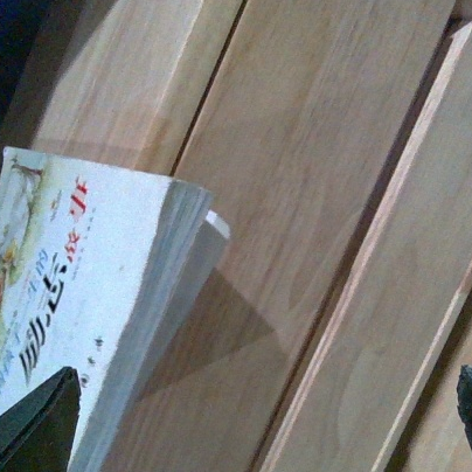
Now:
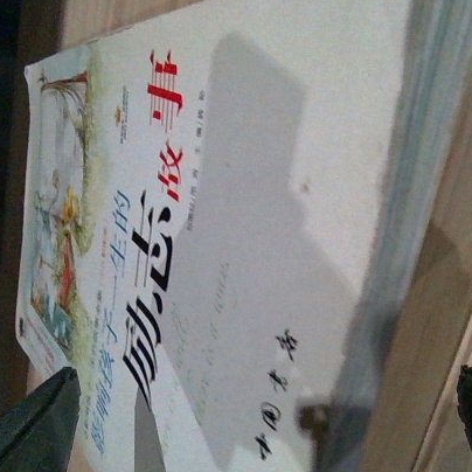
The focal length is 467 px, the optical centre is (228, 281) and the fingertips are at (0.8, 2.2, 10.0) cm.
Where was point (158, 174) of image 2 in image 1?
[65, 245]
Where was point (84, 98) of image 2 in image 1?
[37, 185]
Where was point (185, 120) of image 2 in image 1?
[84, 220]
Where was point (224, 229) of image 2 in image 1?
[87, 282]
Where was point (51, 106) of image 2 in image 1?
[16, 181]
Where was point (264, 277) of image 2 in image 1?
[97, 310]
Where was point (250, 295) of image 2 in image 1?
[90, 317]
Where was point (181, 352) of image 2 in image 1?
[52, 349]
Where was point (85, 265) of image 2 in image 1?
[11, 293]
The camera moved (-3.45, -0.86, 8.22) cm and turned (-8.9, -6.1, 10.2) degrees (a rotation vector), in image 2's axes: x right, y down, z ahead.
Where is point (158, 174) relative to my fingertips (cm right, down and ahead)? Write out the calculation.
Match in image 1: (65, 245)
Lens distortion: small
Without the rotation = (65, 245) rotated by (8.9, 6.1, -10.2) degrees = (106, 198)
Parallax in x = 106 - 158 = -52 px
Pixels from centre = 106 - 228 = -122 px
Depth = (focal length × move right - pixels from centre × move ahead) / parallax = (467 × (-3.45) - (-122) × 8.22) / (-52) = (-1611.15 - (-1002.84)) / (-52) = -608.31 / (-52) = 11.7 cm
Right of the camera = (x - centre x) × depth / focal length = (158 - 228) × 11.7 / 467 = -1.8 cm
Down from the camera = (y - centre y) × depth / focal length = (174 - 281) × 11.7 / 467 = -2.7 cm
From the fingertips = (right, down, depth) - fingertips = (-1.8, -2.7, 11.7) - (0.8, 2.2, 10.0) = (-2.6, -4.9, 1.7) cm
Between the fingers? no
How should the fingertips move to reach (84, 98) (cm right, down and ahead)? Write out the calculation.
Match in image 1: (37, 185)
Lens distortion: small
Without the rotation = (37, 185) rotated by (8.9, 6.1, -10.2) degrees = (66, 144)
Parallax in y = 144 - 98 = 46 px
Pixels from centre = 144 - 281 = -137 px
Depth = (focal length × move down - pixels from centre × move ahead) / parallax = (467 × (-0.86) - (-137) × 8.22) / 46 = (-401.62 - (-1126.14)) / 46 = 724.52 / 46 = 15.8 cm
Right of the camera = (x - centre x) × depth / focal length = (84 - 228) × 15.8 / 467 = -4.9 cm
Down from the camera = (y - centre y) × depth / focal length = (98 - 281) × 15.8 / 467 = -6.2 cm
From the fingertips = (right, down, depth) - fingertips = (-4.9, -6.2, 15.8) - (0.8, 2.2, 10.0) = (-5.7, -8.4, 5.8) cm
Between the fingers? no
